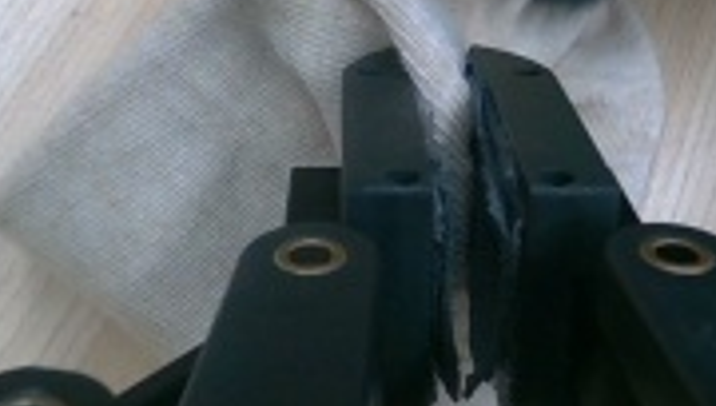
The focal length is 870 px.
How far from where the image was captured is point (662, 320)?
2.63 inches

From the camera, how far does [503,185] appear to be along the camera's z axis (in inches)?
3.50

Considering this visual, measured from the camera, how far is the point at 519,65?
108 mm

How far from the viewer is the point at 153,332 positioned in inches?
4.75

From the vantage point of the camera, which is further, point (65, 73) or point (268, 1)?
point (65, 73)

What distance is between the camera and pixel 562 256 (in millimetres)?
83

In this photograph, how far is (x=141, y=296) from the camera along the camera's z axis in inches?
4.64

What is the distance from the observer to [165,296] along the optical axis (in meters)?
0.12

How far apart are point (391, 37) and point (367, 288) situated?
1.53 inches

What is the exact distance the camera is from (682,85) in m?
0.16

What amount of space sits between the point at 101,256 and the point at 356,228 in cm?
4.4

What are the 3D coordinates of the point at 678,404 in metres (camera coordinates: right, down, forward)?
(0.023, 0.014, 0.062)

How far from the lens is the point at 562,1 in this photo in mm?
135

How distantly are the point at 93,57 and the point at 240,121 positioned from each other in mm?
53

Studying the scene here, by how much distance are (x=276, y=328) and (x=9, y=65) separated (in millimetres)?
94

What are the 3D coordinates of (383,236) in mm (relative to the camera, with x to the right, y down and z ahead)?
(3, 3, 86)

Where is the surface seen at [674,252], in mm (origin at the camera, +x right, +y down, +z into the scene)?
(28, 4, 77)

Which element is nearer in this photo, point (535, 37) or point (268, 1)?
point (268, 1)

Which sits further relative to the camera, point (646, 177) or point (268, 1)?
point (646, 177)
